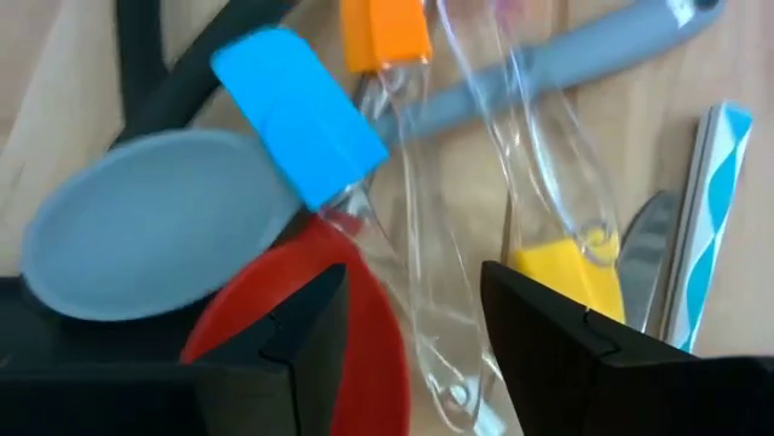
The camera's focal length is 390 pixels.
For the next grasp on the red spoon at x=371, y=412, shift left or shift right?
left
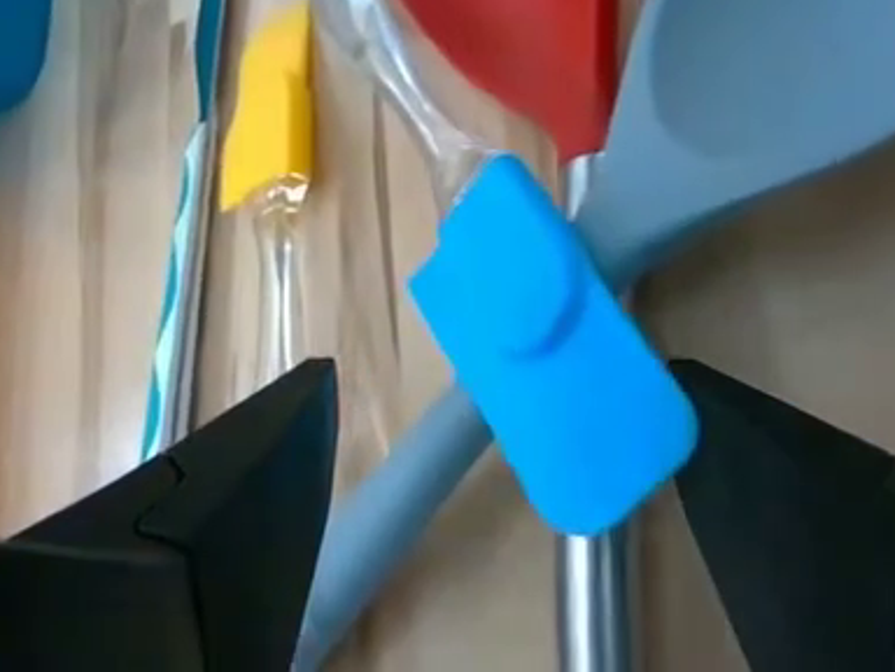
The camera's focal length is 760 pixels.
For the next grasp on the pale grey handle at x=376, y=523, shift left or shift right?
left
